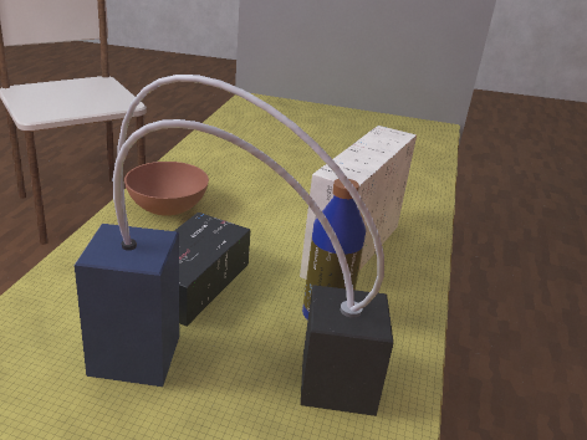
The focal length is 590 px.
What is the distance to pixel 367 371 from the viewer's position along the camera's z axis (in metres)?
0.630

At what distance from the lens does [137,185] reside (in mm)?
1021

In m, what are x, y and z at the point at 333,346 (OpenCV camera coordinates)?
(0.040, 0.130, 0.616)

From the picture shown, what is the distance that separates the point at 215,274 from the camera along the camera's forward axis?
791 millimetres

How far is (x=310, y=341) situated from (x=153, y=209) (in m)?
0.444

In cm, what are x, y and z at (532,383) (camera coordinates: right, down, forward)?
(64.6, 44.6, 169.6)

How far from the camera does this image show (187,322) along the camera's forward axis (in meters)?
0.751

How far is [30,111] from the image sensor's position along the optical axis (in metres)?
1.887

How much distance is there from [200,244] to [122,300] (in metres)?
0.222

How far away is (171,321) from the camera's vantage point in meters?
0.665

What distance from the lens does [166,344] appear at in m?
0.650

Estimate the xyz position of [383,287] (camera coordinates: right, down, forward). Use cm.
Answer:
(12.8, 9.9, 87.7)

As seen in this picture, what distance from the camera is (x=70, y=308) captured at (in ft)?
2.491

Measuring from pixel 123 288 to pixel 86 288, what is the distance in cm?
4.1

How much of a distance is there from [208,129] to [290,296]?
14.29 inches

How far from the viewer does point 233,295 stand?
0.823m
